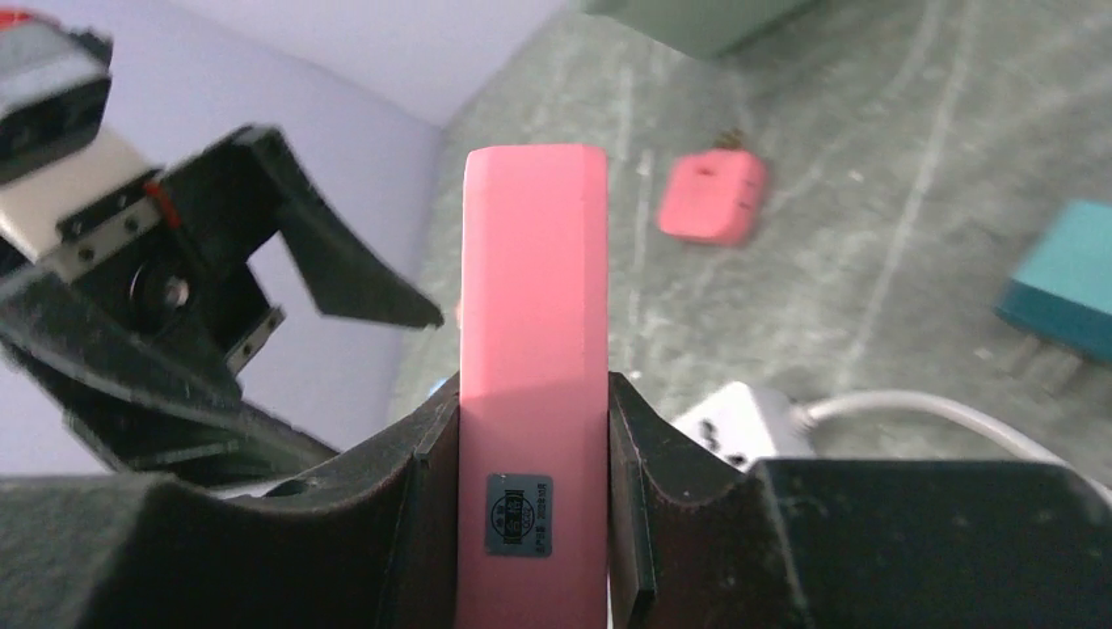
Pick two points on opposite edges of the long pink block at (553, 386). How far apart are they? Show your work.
True span ≈ 2.9 cm
Edges: (460, 386), (607, 387)
Span in the image = √((607 - 460)² + (387 - 386)²) = 147 px
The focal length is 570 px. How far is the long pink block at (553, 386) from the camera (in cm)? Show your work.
Depth = focal length · true span / span in the image = 570 · 2.9 / 147 = 11.2 cm
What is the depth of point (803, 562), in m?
0.034
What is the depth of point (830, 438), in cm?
26.0
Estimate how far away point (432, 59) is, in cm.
78.7
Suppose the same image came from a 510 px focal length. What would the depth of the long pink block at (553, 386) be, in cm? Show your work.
Depth = focal length · true span / span in the image = 510 · 2.9 / 147 = 10.1 cm
